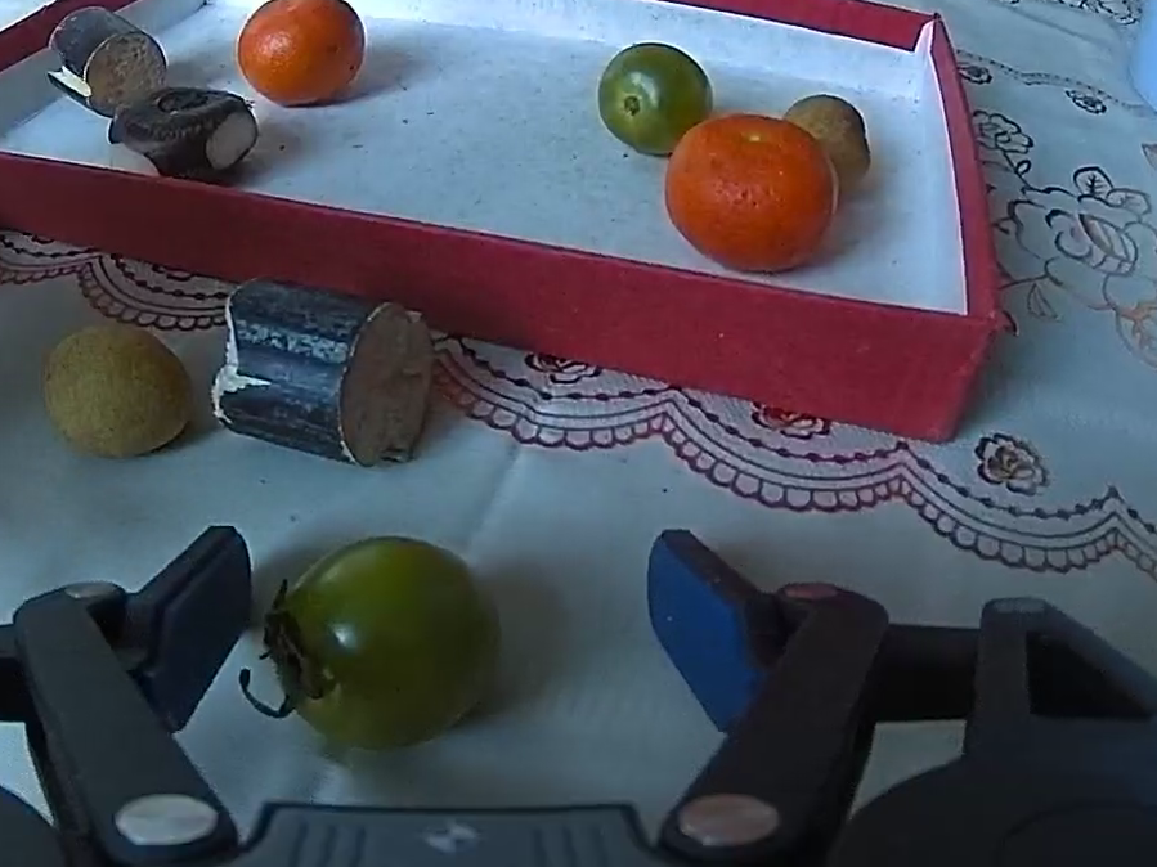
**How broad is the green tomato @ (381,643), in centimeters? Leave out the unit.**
3.3

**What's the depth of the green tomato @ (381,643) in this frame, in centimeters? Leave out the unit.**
12.9

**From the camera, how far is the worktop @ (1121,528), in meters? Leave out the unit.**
0.163

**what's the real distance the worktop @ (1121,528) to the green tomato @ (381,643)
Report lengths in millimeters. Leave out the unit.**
156

